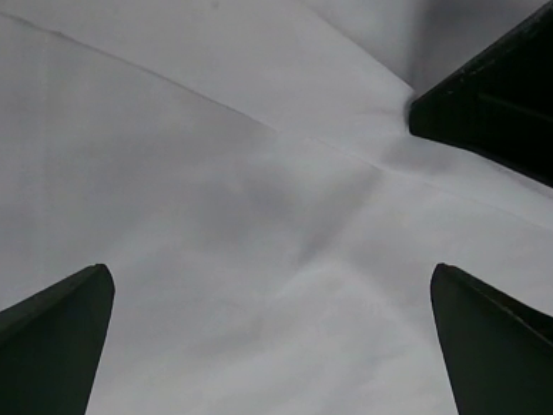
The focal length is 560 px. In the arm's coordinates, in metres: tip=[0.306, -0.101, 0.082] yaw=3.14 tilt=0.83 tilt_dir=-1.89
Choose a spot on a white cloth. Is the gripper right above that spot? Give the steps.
White cloth: pixel (213, 30)
Where the gripper would land: (212, 237)
Error right in the image ≈ 0.002 m
Error up in the image ≈ 0.079 m
Image right, in the arm's axes = (cos(yaw), sin(yaw)) = (cos(3.14), sin(3.14)) = (-1.000, 0.002)
Image up, in the arm's axes = (-sin(yaw), cos(yaw)) = (-0.002, -1.000)
Move = error right × image right + error up × image up = 0.002 × (-1.000, 0.002) + 0.079 × (-0.002, -1.000) = (-0.002, -0.079) m
Target = tip + move = (0.306, -0.101) + (-0.002, -0.079) = (0.304, -0.180) m
Distance to move = √((-0.002)² + (-0.079)²) = 0.079 m
Lined up (within 0.02 m)? 0.079 ≥ 0.02, so no
